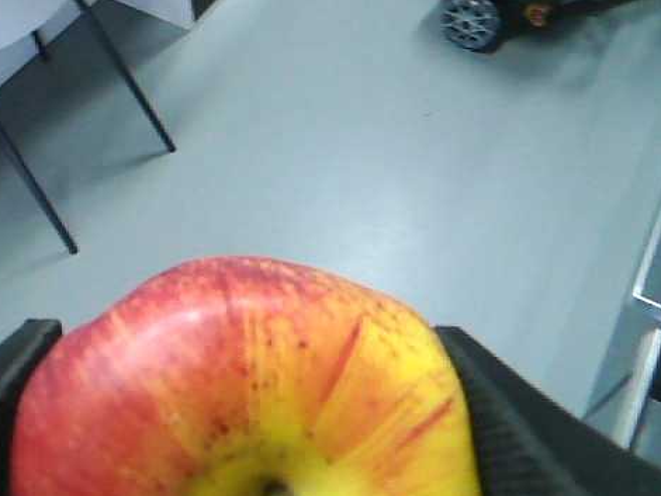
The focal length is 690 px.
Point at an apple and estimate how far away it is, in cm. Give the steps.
Pixel: (249, 419)
Endpoints: (18, 408), (466, 408)
Apparent size = 466 - 18 = 448 px
Actual size: about 6.4 cm
Distance = focal length * actual size / apparent size = 690 * 6.4 / 448 = 9.9 cm
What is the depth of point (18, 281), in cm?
149.7
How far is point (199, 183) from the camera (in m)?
1.639
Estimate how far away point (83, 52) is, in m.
1.927
